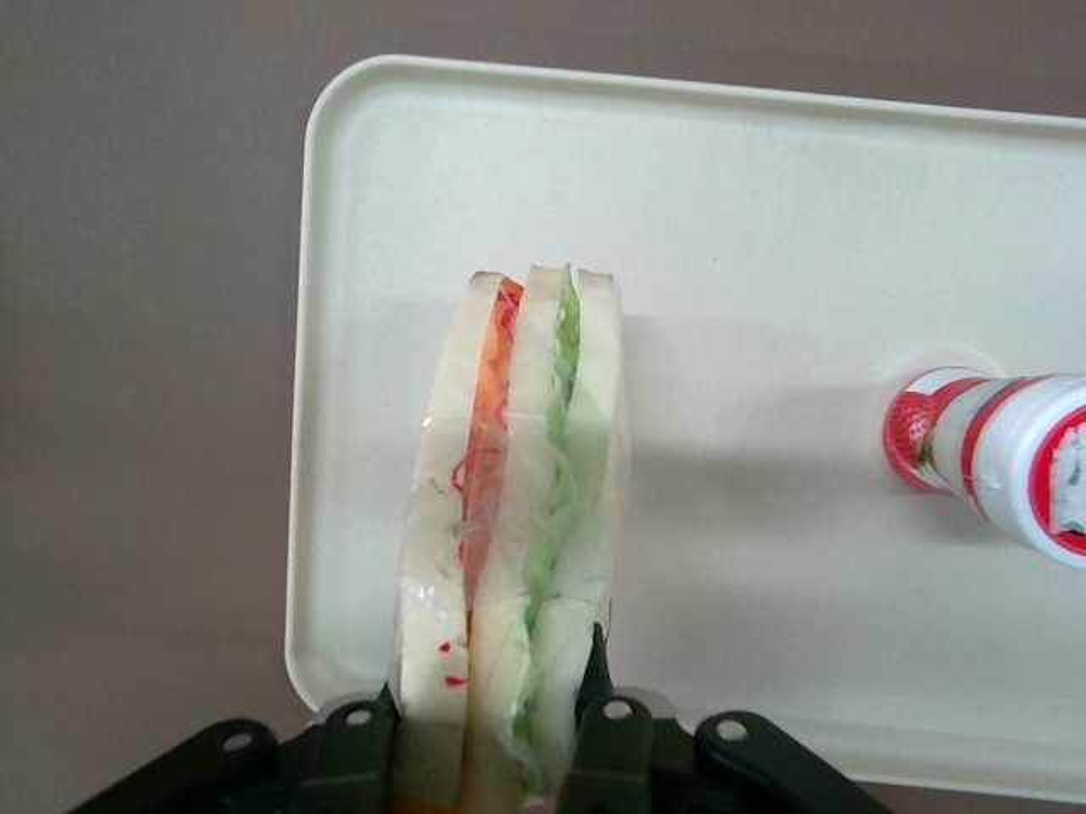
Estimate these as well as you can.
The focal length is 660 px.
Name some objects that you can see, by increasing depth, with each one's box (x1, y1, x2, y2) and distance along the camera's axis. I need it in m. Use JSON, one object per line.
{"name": "white and red bottle", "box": [882, 368, 1086, 568], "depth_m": 0.178}
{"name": "white tray", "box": [287, 58, 1086, 800], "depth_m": 0.250}

